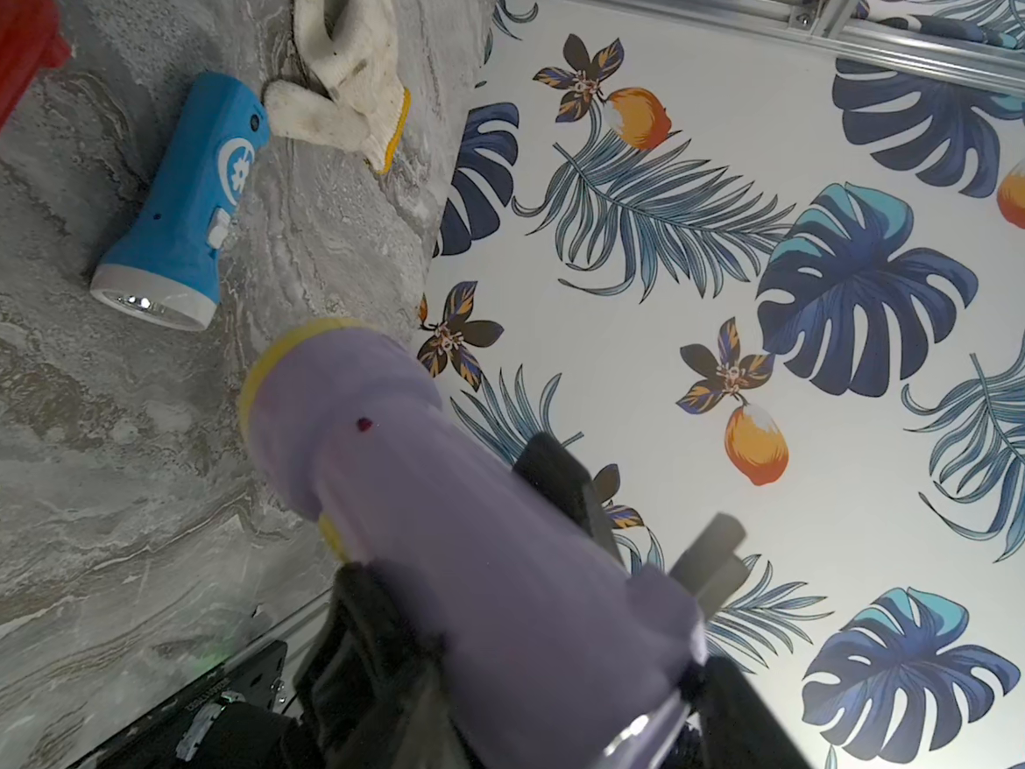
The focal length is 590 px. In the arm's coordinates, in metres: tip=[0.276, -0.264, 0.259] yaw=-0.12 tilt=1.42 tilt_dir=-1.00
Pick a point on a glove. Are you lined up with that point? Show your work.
Glove: at (344, 36)
Spot straight below the gripper: (529, 679)
Gap right in the picture ≈ 0.262 m (measured parallel to the ground, though from here the point appears left of the landing spot)
Gap up in the picture ≈ -0.216 m (measured parallel to the ground, though from here the point appears above the landing spot)
Picture right, in the arm's axes = (cos(yaw), sin(yaw)) = (cos(-0.12), sin(-0.12)) = (0.993, -0.120)
Picture up, in the arm's axes = (-sin(yaw), cos(yaw)) = (0.120, 0.993)
Move = gap right × picture right + gap up × picture up = 0.262 × (0.993, -0.120) + (-0.216) × (0.120, 0.993) = (0.234, -0.246) m
Target = tip + move = (0.276, -0.264) + (0.234, -0.246) = (0.510, -0.510) m
Distance to move = √(0.234² + (-0.246)²) = 0.340 m
Lined up (within 0.02 m)? 0.340 ≥ 0.02, so no
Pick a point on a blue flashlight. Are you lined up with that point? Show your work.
Blue flashlight: at (179, 198)
Spot straight below the gripper: (529, 679)
Gap right in the picture ≈ 0.111 m (measured parallel to the ground, though from here the point appears left of the landing spot)
Gap up in the picture ≈ -0.141 m (measured parallel to the ground, though from here the point appears above the landing spot)
Picture right, in the arm's axes = (cos(yaw), sin(yaw)) = (cos(-0.12), sin(-0.12)) = (0.993, -0.120)
Picture up, in the arm's axes = (-sin(yaw), cos(yaw)) = (0.120, 0.993)
Move = gap right × picture right + gap up × picture up = 0.111 × (0.993, -0.120) + (-0.141) × (0.120, 0.993) = (0.093, -0.153) m
Target = tip + move = (0.276, -0.264) + (0.093, -0.153) = (0.369, -0.417) m
Distance to move = √(0.093² + (-0.153)²) = 0.179 m
Lined up (within 0.02 m)? 0.179 ≥ 0.02, so no
